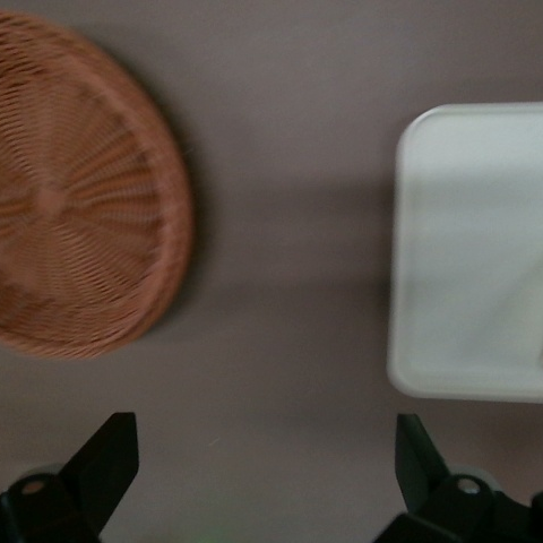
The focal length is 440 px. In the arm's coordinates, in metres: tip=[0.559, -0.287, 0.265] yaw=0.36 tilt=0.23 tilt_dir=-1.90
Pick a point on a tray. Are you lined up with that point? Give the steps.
Tray: at (471, 227)
Where the gripper would land: (327, 242)
Offset right in the picture ≈ 0.124 m
Offset up in the picture ≈ 0.016 m
Picture right, in the arm's axes = (cos(yaw), sin(yaw)) = (cos(0.36), sin(0.36)) = (0.936, 0.352)
Picture up, in the arm's axes = (-sin(yaw), cos(yaw)) = (-0.352, 0.936)
Move = offset right × picture right + offset up × picture up = 0.124 × (0.936, 0.352) + 0.016 × (-0.352, 0.936) = (0.110, 0.059) m
Target = tip + move = (0.559, -0.287) + (0.110, 0.059) = (0.669, -0.228) m
Distance to move = √(0.110² + 0.059²) = 0.125 m
Lined up (within 0.02 m)? 0.125 ≥ 0.02, so no
